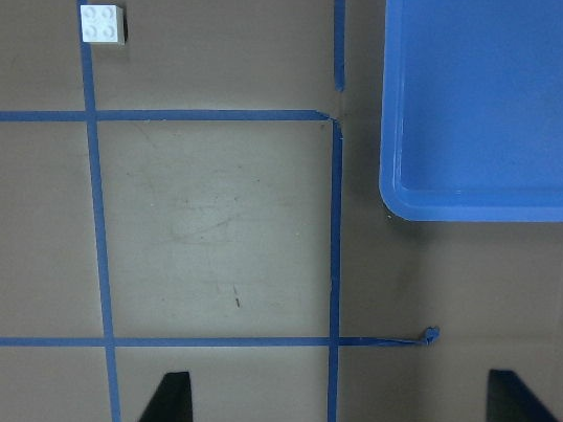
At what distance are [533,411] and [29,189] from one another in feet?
1.64

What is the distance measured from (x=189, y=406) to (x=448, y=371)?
44.7 centimetres

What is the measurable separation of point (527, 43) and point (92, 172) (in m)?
0.44

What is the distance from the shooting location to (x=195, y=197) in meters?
0.49

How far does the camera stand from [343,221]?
492mm

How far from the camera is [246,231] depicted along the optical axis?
49.9cm

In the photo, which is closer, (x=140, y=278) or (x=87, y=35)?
(x=87, y=35)

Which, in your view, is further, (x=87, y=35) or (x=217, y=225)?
(x=217, y=225)

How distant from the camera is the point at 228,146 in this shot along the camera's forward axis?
0.48m

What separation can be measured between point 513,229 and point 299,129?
241 mm

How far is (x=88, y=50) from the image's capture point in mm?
468

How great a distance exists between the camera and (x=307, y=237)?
1.633 feet

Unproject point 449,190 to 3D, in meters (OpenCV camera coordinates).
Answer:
(0.168, -0.021, 0.479)

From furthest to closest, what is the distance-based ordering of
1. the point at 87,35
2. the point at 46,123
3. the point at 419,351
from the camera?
1. the point at 419,351
2. the point at 46,123
3. the point at 87,35

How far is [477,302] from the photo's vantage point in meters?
0.51

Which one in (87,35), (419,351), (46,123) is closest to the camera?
(87,35)

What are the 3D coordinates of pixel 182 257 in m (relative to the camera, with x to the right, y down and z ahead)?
(-0.102, 0.048, 0.508)

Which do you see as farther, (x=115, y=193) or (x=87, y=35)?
(x=115, y=193)

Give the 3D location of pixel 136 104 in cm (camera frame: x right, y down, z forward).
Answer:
(-14.0, -10.4, 47.7)

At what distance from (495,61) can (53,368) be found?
556 mm

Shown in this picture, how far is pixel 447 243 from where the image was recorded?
19.38 inches

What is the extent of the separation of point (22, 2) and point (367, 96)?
33.6 cm

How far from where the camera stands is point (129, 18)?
46.0cm
